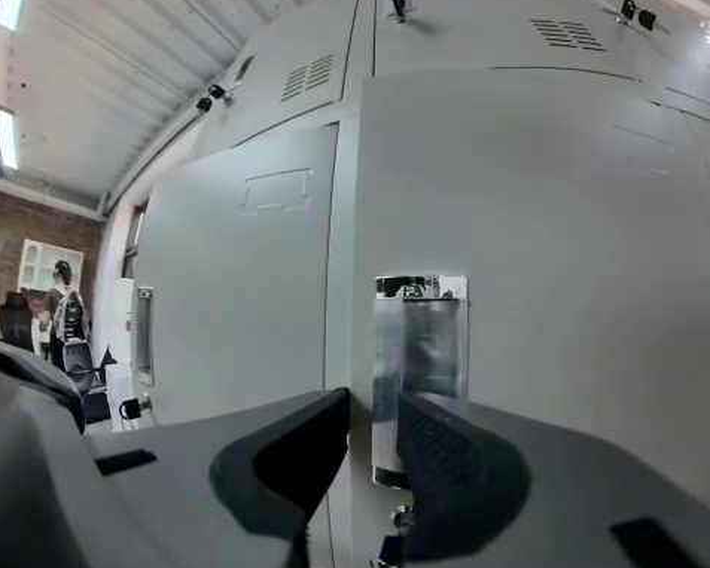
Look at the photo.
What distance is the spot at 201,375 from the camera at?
~17.5 centimeters
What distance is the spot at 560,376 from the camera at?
~8.7 centimeters
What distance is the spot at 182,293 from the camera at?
~19.0 centimeters
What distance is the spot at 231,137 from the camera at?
~24.7 centimeters
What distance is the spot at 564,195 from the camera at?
~10.3 centimeters
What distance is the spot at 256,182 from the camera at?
~18.5 centimeters
